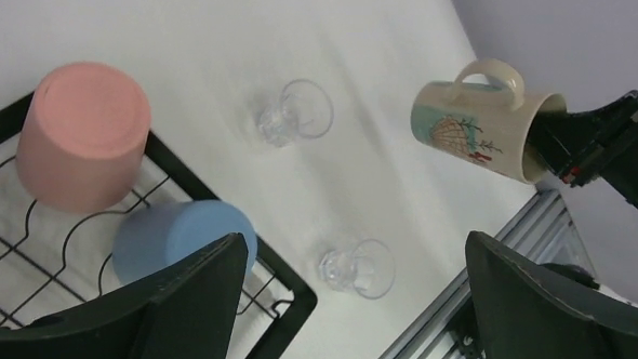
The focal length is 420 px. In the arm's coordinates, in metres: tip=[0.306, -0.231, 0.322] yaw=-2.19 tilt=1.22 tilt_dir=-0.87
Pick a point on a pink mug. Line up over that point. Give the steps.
Pink mug: at (82, 140)
Spot straight below the gripper: (169, 281)
Gap right in the picture: about -0.087 m
Gap up in the picture: about 0.071 m
Picture right, in the arm's axes = (cos(yaw), sin(yaw)) = (cos(-2.19), sin(-2.19)) = (-0.580, -0.814)
Picture up, in the arm's axes = (-sin(yaw), cos(yaw)) = (0.814, -0.580)
Move = gap right * picture right + gap up * picture up = -0.087 * (-0.580, -0.814) + 0.071 * (0.814, -0.580) = (0.108, 0.030) m
Goal = tip + move = (0.306, -0.231) + (0.108, 0.030) = (0.414, -0.201) m
Length of the move = sqrt(0.108^2 + 0.030^2) = 0.112 m
Lined up already (within 0.02 m)? 0.112 >= 0.02, so no
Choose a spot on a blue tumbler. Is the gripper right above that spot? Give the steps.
Blue tumbler: at (162, 234)
Spot straight below the gripper: (169, 281)
Gap right in the picture: about -0.036 m
Gap up in the picture: about 0.022 m
Picture right, in the arm's axes = (cos(yaw), sin(yaw)) = (cos(-2.19), sin(-2.19)) = (-0.580, -0.814)
Picture up, in the arm's axes = (-sin(yaw), cos(yaw)) = (0.814, -0.580)
Move = gap right * picture right + gap up * picture up = -0.036 * (-0.580, -0.814) + 0.022 * (0.814, -0.580) = (0.039, 0.017) m
Goal = tip + move = (0.306, -0.231) + (0.039, 0.017) = (0.345, -0.214) m
Length of the move = sqrt(0.039^2 + 0.017^2) = 0.043 m
Lined up (within 0.02 m)? 0.043 >= 0.02, so no
